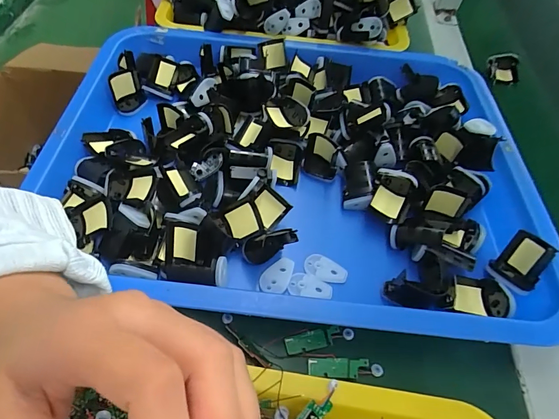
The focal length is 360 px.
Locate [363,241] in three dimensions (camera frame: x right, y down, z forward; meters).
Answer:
(0.075, 0.029, 0.337)

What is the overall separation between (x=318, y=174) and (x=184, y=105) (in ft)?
0.526

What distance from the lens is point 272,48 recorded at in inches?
16.35

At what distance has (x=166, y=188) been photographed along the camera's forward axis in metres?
0.310

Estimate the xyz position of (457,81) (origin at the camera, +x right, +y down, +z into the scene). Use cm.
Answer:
(20.4, -14.8, 44.0)

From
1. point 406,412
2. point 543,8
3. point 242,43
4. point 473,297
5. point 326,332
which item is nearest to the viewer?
point 406,412

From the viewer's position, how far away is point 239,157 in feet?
1.079

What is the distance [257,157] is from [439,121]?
188 millimetres

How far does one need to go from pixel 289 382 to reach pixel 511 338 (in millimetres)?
152

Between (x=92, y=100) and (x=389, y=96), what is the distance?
0.322 metres

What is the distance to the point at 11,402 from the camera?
10.7 cm

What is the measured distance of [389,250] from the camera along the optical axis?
0.326 metres

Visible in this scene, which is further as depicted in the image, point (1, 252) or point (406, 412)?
point (406, 412)

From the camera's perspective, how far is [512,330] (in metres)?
0.259

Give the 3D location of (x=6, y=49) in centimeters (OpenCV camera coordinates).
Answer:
(-131.7, -77.0, 163.7)

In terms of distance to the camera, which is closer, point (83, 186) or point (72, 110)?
point (83, 186)

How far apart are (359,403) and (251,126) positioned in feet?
0.823

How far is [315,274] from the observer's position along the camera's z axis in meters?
0.300

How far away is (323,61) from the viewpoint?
17.08 inches

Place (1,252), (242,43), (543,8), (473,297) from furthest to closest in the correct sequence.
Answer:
(543,8), (242,43), (473,297), (1,252)

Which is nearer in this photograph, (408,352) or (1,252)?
(1,252)

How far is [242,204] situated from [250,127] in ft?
0.311

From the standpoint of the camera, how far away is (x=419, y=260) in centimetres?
31.2
